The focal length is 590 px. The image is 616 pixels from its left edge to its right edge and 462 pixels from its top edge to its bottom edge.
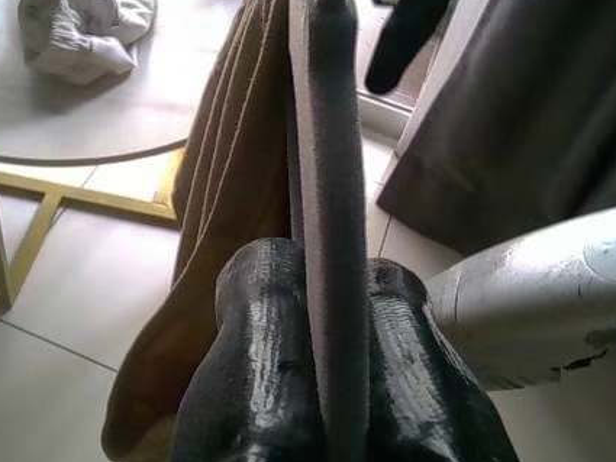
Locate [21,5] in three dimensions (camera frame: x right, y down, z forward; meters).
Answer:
(-0.289, -0.227, 0.548)

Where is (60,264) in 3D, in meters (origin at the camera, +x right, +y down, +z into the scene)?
(-0.408, 0.055, 0.919)

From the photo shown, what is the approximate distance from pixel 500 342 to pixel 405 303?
13.19 inches

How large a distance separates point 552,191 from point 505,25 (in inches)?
11.75

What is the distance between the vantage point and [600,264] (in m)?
0.34

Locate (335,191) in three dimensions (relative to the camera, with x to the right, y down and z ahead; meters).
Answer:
(0.003, -0.005, 0.067)

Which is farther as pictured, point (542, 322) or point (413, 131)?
point (413, 131)

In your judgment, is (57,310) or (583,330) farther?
(57,310)

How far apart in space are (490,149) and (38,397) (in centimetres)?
82.6

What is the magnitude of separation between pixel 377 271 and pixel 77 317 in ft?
2.96

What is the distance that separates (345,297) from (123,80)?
574 millimetres

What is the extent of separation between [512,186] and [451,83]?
0.21 meters

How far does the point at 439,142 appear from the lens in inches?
40.70

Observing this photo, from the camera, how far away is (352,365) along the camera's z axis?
63 mm

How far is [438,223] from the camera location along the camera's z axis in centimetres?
115.6

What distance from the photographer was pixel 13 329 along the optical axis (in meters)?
0.86

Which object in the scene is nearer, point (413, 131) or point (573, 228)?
point (573, 228)

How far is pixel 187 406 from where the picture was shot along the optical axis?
0.07 m

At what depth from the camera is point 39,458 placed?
80.6 cm

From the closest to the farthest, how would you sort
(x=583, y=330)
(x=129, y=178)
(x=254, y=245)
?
(x=254, y=245), (x=583, y=330), (x=129, y=178)

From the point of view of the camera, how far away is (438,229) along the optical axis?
45.83 inches

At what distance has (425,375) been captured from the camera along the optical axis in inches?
2.56

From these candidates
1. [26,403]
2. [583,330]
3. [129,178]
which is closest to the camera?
[583,330]
